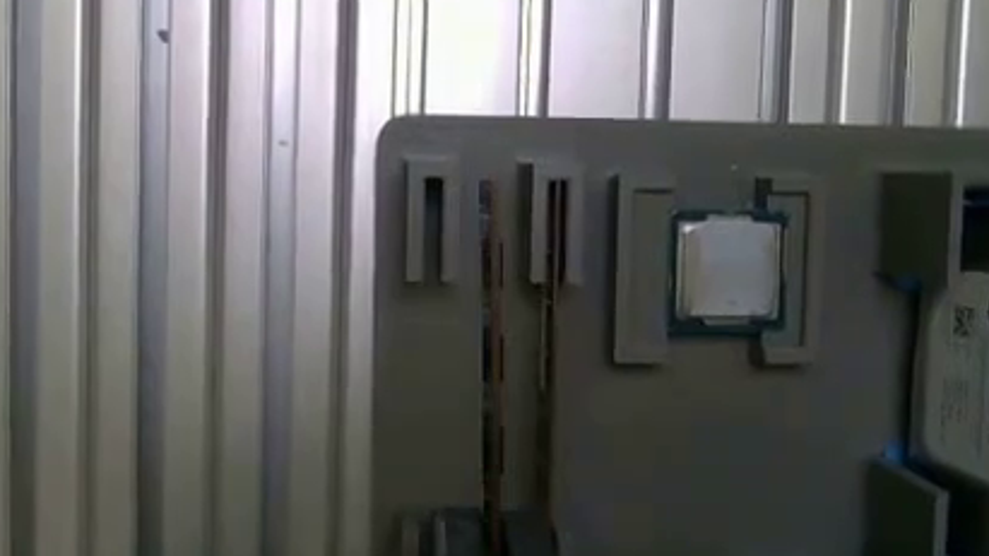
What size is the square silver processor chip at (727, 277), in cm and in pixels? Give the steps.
True span: about 3.3 cm
Edge pixels: (727, 215), (727, 323)
Apparent span = 323 - 215 = 108 px
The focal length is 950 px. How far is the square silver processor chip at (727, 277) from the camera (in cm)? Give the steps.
Distance = focal length * true span / apparent span = 950 * 3.3 / 108 = 29.0 cm
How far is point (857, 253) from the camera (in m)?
0.299
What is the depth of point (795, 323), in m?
0.292
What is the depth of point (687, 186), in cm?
29.3
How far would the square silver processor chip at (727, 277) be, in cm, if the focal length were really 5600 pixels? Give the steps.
Distance = focal length * true span / apparent span = 5600 * 3.3 / 108 = 171.1 cm
